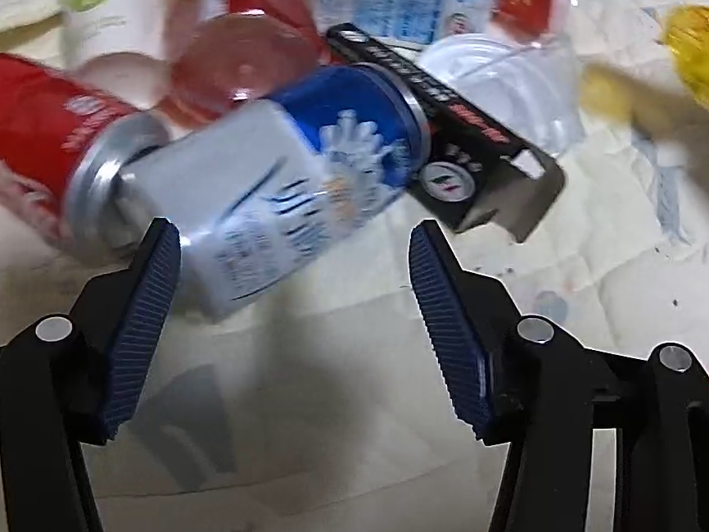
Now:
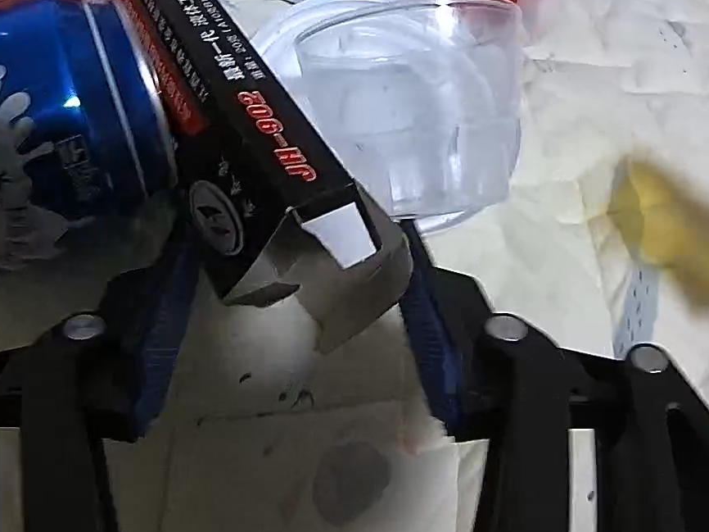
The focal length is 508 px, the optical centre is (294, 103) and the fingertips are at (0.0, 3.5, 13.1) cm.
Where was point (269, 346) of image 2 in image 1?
[482, 250]
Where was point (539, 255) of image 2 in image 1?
[601, 173]
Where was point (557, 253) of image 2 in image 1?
[611, 171]
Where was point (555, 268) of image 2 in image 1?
[612, 179]
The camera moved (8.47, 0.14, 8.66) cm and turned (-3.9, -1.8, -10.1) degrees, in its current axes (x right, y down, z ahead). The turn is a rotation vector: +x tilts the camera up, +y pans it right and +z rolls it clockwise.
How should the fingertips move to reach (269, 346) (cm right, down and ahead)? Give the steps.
Match in image 1: (482, 250)
Lens distortion: too large to triangulate
Depth ≈ 12.2 cm
Right of the camera ≈ -0.7 cm
Down from the camera ≈ 6.4 cm
From the fingertips = (right, down, depth) − fingertips = (-0.7, 6.4, 12.2) − (0.0, 3.5, 13.1) = (-0.7, 2.9, -0.9) cm
Is that point where the fingertips would close? no
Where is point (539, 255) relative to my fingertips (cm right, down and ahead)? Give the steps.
Match in image 1: (601, 173)
Lens distortion: too large to triangulate
Depth ≈ 14.6 cm
Right of the camera ≈ 8.0 cm
Down from the camera ≈ 5.0 cm
From the fingertips = (right, down, depth) − fingertips = (8.0, 5.0, 14.6) − (0.0, 3.5, 13.1) = (8.0, 1.5, 1.5) cm
Is that point where the fingertips would close? no
